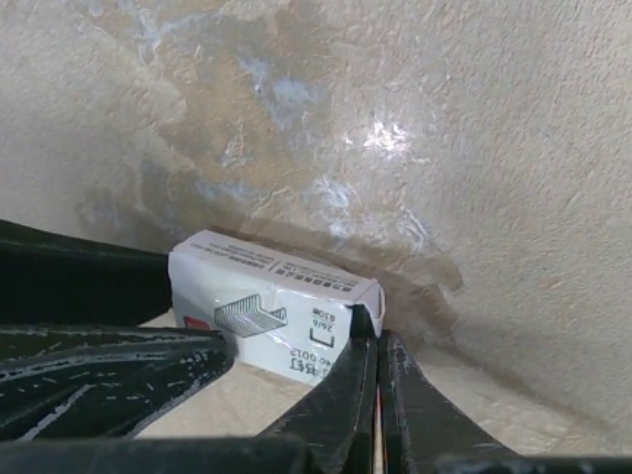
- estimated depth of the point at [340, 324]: 0.140 m
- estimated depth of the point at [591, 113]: 0.118 m
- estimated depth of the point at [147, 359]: 0.139 m
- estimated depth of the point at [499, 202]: 0.134 m
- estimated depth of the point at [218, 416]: 0.206 m
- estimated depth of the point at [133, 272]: 0.163 m
